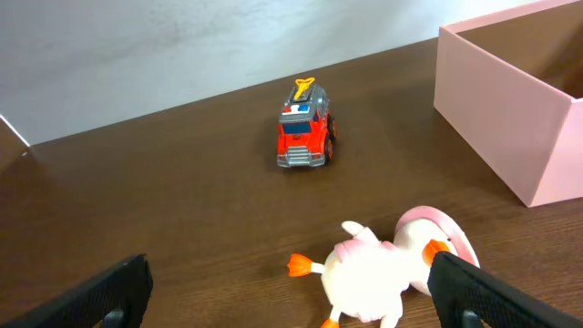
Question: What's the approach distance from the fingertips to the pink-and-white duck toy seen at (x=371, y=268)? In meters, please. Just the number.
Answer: 0.072

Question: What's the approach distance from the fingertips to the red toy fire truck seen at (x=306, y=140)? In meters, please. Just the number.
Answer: 0.233

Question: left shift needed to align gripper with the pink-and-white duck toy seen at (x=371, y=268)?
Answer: No.

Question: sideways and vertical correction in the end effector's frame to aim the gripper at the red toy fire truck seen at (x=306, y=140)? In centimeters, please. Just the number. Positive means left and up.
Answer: [-1.6, -4.7]

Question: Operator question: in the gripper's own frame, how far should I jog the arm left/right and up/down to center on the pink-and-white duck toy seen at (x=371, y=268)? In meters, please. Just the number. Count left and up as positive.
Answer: [-0.052, -0.073]

